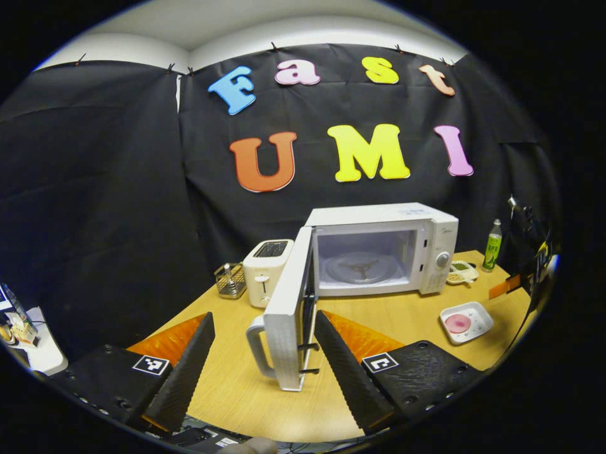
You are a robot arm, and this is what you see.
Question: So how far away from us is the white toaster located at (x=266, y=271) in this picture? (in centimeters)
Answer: ~48.0 cm

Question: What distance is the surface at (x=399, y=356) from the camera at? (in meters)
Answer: ~0.069 m

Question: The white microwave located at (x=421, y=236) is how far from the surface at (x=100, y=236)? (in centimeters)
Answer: ~101.5 cm

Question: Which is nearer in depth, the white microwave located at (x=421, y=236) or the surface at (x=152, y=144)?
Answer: the white microwave located at (x=421, y=236)

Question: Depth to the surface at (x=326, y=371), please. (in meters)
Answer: ~0.286 m

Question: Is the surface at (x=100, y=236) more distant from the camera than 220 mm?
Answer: yep

